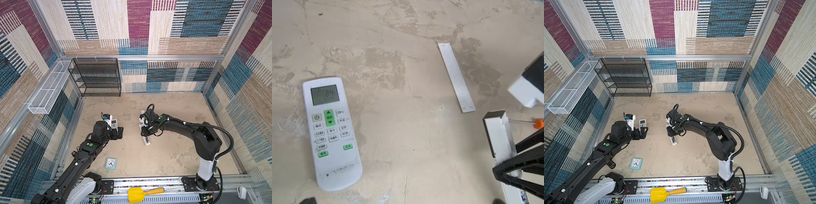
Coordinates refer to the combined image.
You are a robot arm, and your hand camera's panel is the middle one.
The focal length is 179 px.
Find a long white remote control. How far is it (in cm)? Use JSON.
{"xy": [499, 140], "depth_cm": 22.5}
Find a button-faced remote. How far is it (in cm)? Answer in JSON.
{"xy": [331, 131], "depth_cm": 23.8}
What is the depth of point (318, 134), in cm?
23.2
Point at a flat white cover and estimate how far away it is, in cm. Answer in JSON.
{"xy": [455, 77], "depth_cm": 35.9}
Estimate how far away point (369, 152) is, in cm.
25.9
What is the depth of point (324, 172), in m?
0.217
